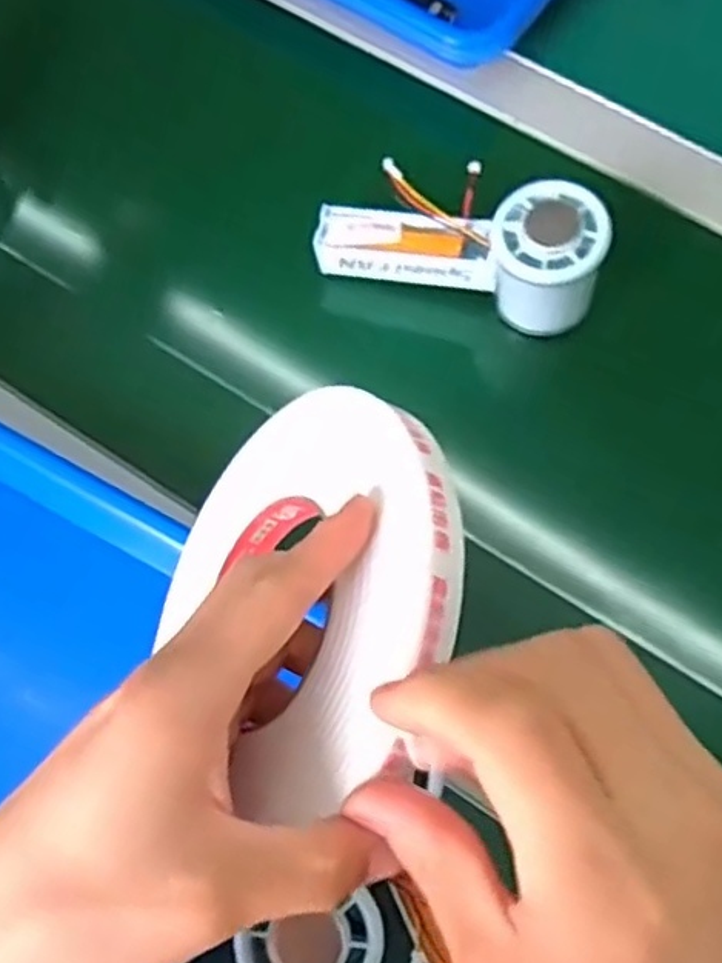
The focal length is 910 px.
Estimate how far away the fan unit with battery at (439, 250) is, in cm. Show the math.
Opposite edges: (320, 208), (594, 291)
Real size ≈ 15.2 cm
Size in pixels = √((594 - 320)² + (291 - 208)²) = 286 px
Depth = focal length · real size / size in pixels = 910 · 15.2 / 286 = 48.4 cm
